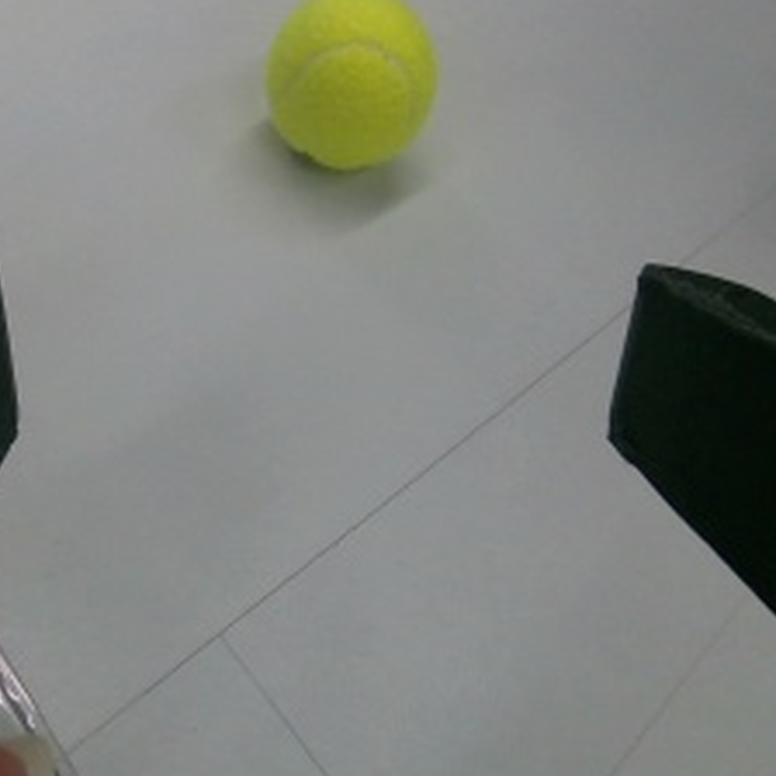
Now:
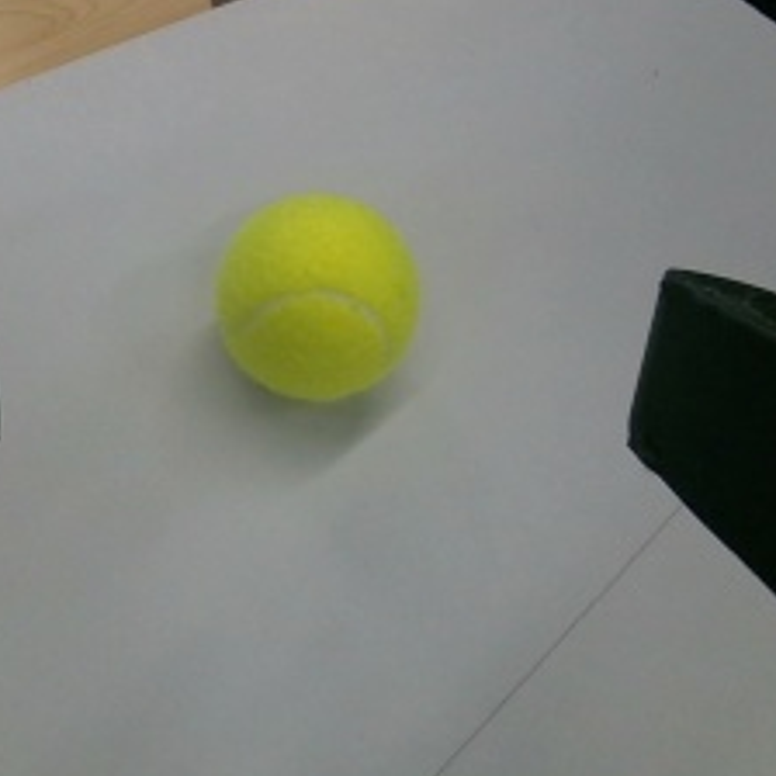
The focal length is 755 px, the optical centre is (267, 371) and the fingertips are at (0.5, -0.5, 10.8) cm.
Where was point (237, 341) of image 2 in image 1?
[285, 103]
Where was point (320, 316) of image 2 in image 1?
[358, 63]
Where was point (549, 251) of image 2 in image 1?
[550, 88]
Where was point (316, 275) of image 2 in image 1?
[354, 29]
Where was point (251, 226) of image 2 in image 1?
[297, 8]
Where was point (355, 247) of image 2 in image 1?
[386, 13]
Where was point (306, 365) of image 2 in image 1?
[345, 110]
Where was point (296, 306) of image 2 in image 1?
[337, 56]
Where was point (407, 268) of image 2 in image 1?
[428, 42]
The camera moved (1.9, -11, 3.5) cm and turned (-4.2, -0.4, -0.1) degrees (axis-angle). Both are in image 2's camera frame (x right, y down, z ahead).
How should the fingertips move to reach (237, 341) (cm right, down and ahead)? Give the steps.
Same point in image 1: (285, 103)
Lens distortion: small
With the camera's turn undone = (285, 103) rotated by (4.2, 0.4, 0.1) degrees = (291, 39)
Disparity in y = 39 - 341 = -302 px
Pixels from centre = 39 - 371 = -332 px
Depth = (focal length * move down - pixels from centre * move ahead) / disparity = (755 * (-11) - (-332) * 3.5) / (-302) = (-8305 - (-1162)) / (-302) = -7143 / (-302) = 23.7 cm
Right of the camera = (x - centre x) * depth / focal length = (237 - 267) * 23.7 / 755 = -0.9 cm
Down from the camera = (y - centre y) * depth / focal length = (341 - 371) * 23.7 / 755 = -0.9 cm
Offset = (right, down, depth) - fingertips = (-0.9, -0.9, 23.7) - (0.5, -0.5, 10.8) = (-1.4, -0.4, 12.9) cm
Would closing now pinch that exact spot? no
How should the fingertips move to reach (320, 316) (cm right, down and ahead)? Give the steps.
Same point in image 1: (358, 63)
Lens distortion: small
With the camera's turn undone = (358, 63) rotated by (4.2, 0.4, 0.1) degrees = (367, -4)
Disparity in y = -4 - 316 = -320 px
Pixels from centre = -4 - 371 = -375 px
Depth = (focal length * move down - pixels from centre * move ahead) / disparity = (755 * (-11) - (-375) * 3.5) / (-320) = (-8305 - (-1312.5)) / (-320) = -6992.5 / (-320) = 21.9 cm
Right of the camera = (x - centre x) * depth / focal length = (320 - 267) * 21.9 / 755 = 1.5 cm
Down from the camera = (y - centre y) * depth / focal length = (316 - 371) * 21.9 / 755 = -1.6 cm
Offset = (right, down, depth) - fingertips = (1.5, -1.6, 21.9) - (0.5, -0.5, 10.8) = (1.0, -1.1, 11.1) cm
Would closing now pinch that exact spot? no
